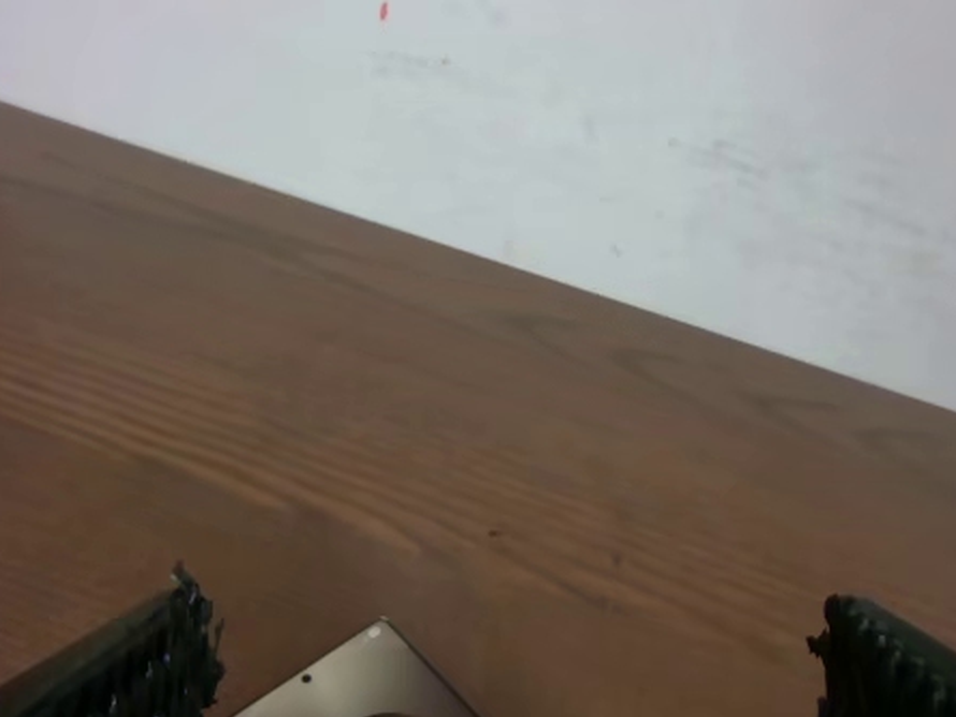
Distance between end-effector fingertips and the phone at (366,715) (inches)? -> 7.0 inches
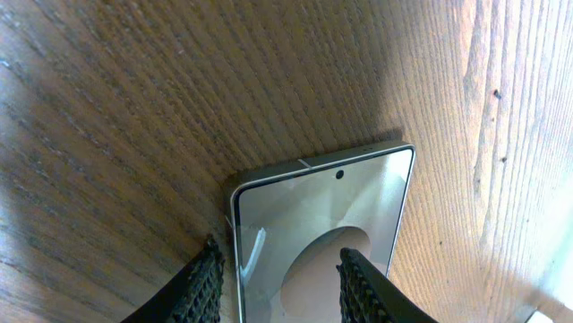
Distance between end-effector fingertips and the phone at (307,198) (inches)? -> 0.9 inches
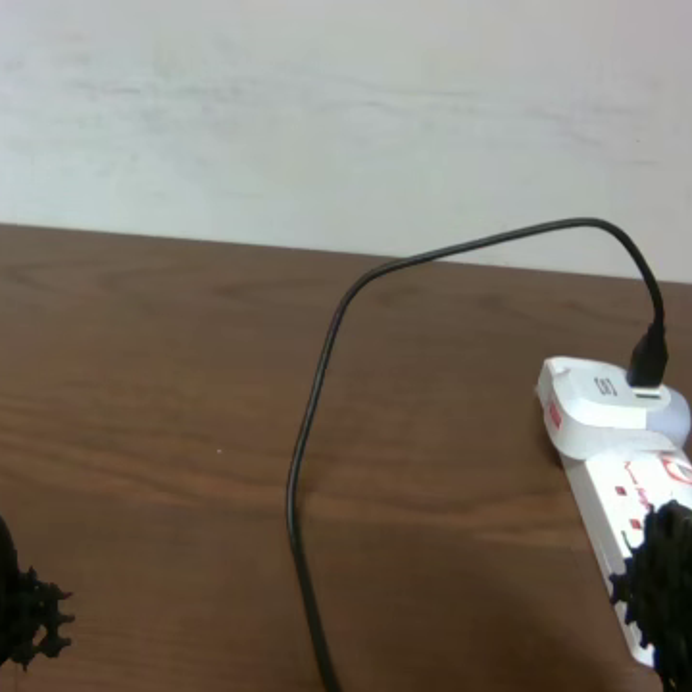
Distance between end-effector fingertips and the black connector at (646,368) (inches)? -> 11.7 inches
